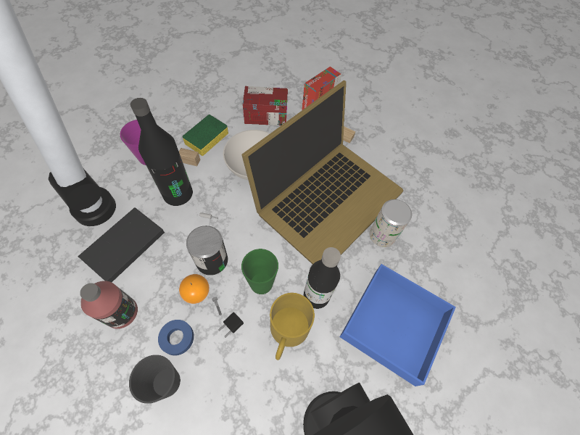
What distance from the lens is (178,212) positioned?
87.7 cm

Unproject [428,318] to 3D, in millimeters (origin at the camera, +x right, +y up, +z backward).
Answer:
(305, -222, -771)

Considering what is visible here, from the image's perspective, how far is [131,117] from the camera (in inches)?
40.22

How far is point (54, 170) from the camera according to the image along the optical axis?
2.301 ft

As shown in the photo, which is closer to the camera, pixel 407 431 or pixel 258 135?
pixel 407 431

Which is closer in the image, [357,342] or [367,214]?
[357,342]

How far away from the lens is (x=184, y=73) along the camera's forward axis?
112.1 centimetres

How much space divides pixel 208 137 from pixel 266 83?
11.81 inches

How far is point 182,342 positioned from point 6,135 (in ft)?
2.582

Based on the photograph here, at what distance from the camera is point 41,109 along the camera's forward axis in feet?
1.944

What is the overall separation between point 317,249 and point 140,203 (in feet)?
1.504

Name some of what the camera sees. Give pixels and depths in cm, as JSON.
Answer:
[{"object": "laptop", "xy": [316, 180], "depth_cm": 92.5}, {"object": "plug", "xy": [232, 323], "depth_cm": 73.7}, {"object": "bottle", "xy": [322, 278], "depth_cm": 63.5}]

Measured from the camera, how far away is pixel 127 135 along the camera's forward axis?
2.936 ft

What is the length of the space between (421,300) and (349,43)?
0.913m

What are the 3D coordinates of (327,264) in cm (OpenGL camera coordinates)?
(6.2, -7.8, -58.7)

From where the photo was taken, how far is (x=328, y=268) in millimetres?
601

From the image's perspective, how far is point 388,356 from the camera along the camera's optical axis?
730 millimetres

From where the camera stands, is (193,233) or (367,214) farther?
(367,214)
